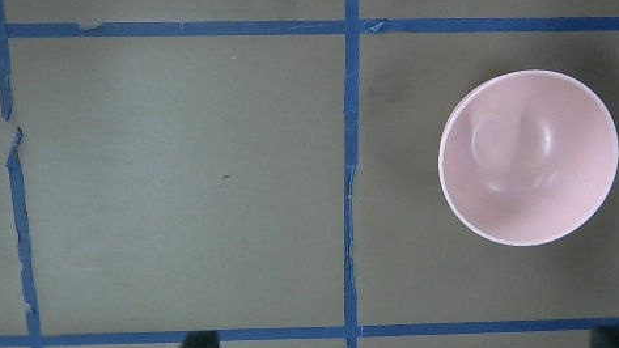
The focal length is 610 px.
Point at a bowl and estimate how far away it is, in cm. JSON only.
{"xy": [529, 141], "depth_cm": 44.7}
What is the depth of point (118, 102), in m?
0.430
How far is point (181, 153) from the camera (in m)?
0.439
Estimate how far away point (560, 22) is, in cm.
43.3
